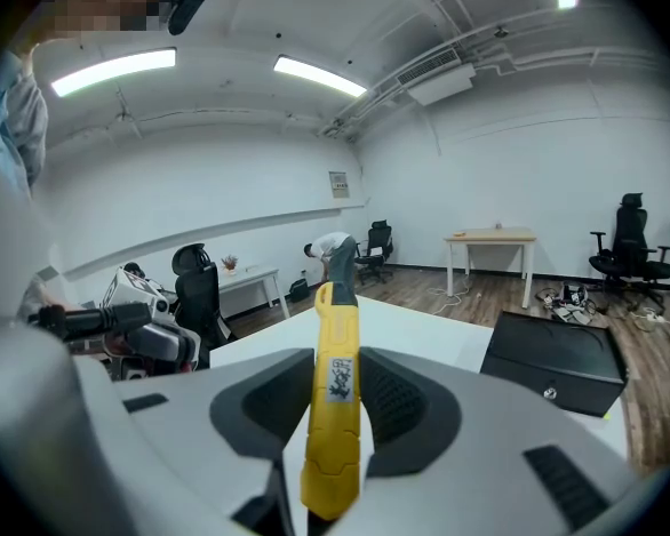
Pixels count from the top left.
the depth at point (256,252)?
(a) 1.26 meters
(b) 0.61 meters
(c) 2.58 meters
(d) 0.30 meters
c
Where along the depth axis is point (380,137), counting from the camera?
(a) 2.87 meters
(b) 1.35 meters
(c) 6.11 meters
a
i need the depth for point (247,286)
(a) 4.56 meters
(b) 8.22 meters
(c) 1.40 meters
(d) 2.53 meters
d
Estimate the true distance between point (190,236) and point (247,286).
(a) 1.88 meters
(b) 1.13 meters
b
Point (230,140) is how far from the camera?
(a) 1.12 meters
(b) 2.02 meters
b
Give me the depth of point (326,160).
(a) 1.40 meters
(b) 3.05 meters
b
How far is point (380,137) located from point (326,160)?
(a) 0.26 meters
(b) 1.20 meters
(c) 0.56 meters
(d) 2.57 meters
b
Is point (190,236) nearer to the camera than point (282,268), or the other way round?
(a) point (282,268)
(b) point (190,236)
b
